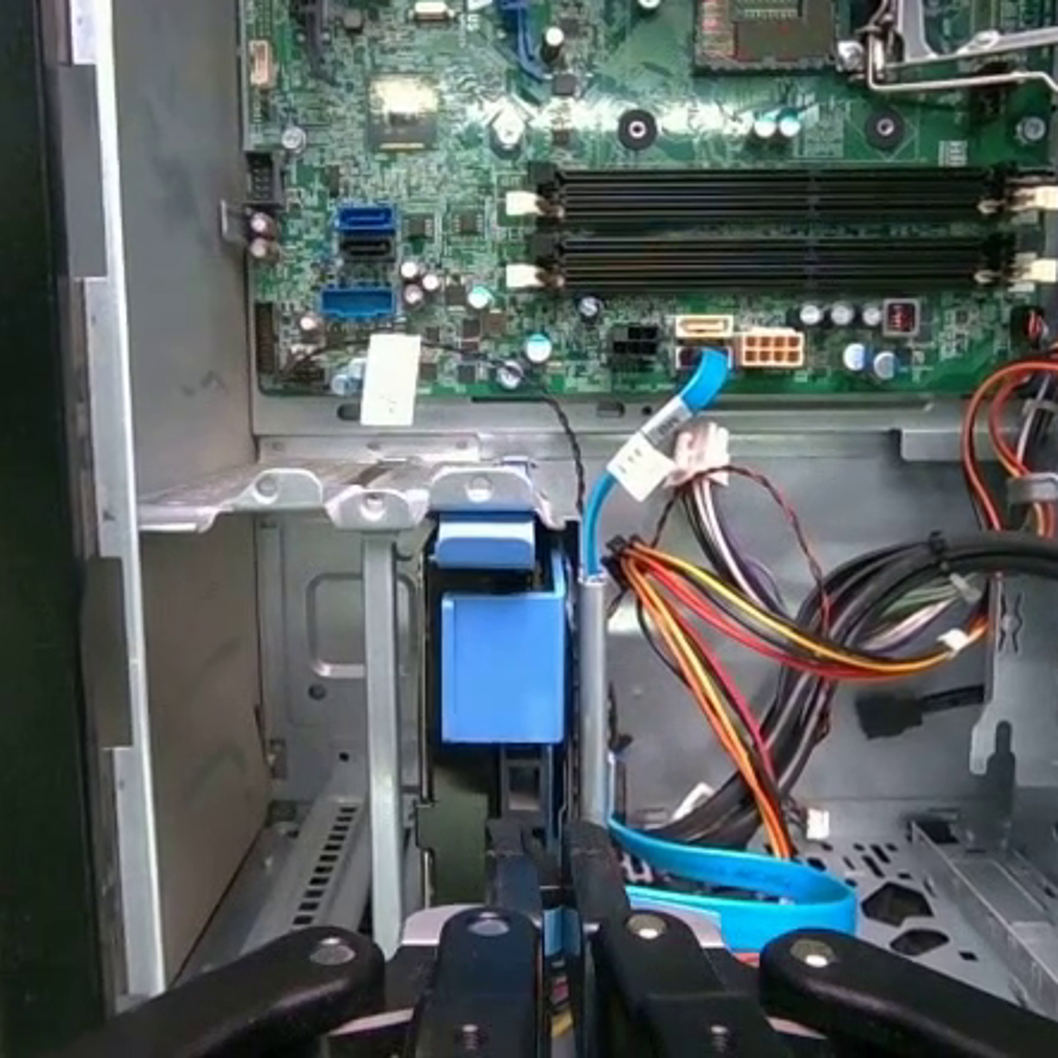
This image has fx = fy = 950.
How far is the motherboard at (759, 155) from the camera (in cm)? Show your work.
Real size ≈ 24.4 cm
Edge pixels: (247, 155), (1049, 155)
Apparent size = 1049 - 247 = 802 px
Depth = focal length * real size / apparent size = 950 * 24.4 / 802 = 28.9 cm
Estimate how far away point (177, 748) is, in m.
0.232
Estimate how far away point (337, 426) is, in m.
0.310
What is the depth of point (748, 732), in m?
0.249
